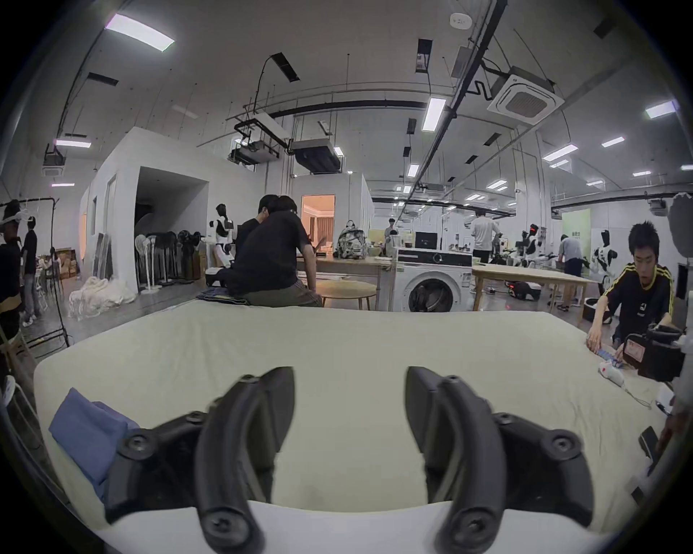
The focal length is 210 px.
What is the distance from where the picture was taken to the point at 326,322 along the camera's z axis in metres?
0.81

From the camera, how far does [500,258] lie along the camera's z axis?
5.40m

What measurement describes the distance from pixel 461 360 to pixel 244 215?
6286mm

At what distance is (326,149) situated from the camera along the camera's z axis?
4.69m

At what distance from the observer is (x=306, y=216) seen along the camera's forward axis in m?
6.96

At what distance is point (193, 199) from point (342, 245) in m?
4.83

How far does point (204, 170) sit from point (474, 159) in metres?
9.73

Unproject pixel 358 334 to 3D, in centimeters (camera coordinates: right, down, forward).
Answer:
(4.2, 20.4, 71.7)

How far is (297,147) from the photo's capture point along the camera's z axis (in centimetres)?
467.6

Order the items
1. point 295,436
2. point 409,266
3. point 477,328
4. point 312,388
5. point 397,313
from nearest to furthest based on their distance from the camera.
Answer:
1. point 295,436
2. point 312,388
3. point 477,328
4. point 397,313
5. point 409,266

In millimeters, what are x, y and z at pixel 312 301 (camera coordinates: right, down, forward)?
(-196, 139, 1165)

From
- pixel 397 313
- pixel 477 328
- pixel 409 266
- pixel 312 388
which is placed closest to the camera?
pixel 312 388

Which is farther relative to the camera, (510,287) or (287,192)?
(287,192)

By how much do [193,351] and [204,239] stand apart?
3.61 metres

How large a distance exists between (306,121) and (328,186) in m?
2.58

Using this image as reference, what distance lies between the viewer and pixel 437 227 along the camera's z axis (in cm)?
746.2

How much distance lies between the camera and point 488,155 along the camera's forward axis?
640.9 cm

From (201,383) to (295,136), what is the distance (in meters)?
7.06

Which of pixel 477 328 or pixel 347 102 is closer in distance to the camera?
pixel 477 328

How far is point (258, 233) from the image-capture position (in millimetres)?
1087

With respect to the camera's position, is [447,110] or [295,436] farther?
[447,110]

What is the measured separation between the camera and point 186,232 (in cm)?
376.3

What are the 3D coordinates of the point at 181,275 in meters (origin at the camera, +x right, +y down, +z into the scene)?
(-3.866, -0.043, 3.816)
